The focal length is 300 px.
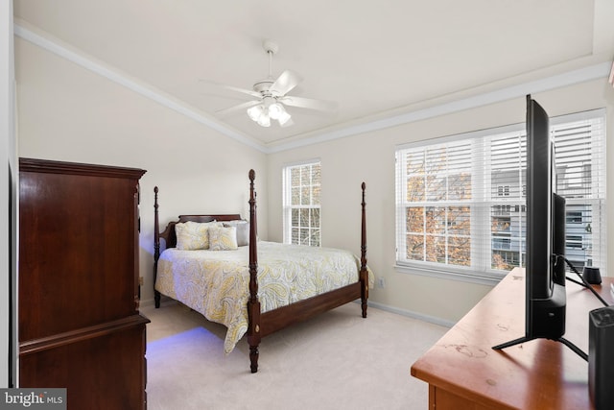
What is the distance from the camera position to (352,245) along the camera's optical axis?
396 cm

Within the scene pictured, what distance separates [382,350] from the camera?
103 inches

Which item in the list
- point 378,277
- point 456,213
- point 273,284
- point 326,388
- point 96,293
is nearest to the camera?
point 96,293

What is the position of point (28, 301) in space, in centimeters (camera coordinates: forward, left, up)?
(111, 103, -36)

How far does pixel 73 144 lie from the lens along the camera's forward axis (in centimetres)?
336

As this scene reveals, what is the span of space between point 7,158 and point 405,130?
3.50 meters

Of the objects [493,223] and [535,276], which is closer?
[535,276]

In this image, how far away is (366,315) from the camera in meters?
3.44

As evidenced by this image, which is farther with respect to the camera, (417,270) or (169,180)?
(169,180)

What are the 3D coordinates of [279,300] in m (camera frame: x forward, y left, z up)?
(2.56, 0.23, -0.81)

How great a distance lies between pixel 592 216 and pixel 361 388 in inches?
88.2

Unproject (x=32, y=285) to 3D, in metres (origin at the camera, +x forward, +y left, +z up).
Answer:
(1.11, 1.02, -0.30)

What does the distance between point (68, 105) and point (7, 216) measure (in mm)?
3832

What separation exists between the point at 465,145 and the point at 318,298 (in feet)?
6.97

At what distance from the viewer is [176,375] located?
2266mm

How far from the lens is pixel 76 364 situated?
1.22 m

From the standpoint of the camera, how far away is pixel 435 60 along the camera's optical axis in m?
2.53

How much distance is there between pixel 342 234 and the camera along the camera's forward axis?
13.4 feet

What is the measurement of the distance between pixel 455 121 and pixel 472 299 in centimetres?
180

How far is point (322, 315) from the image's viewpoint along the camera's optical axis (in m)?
3.51

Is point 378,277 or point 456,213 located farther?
point 378,277

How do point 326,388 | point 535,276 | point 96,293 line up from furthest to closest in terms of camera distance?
point 326,388 > point 96,293 > point 535,276

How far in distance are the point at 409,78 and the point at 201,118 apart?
9.79 ft
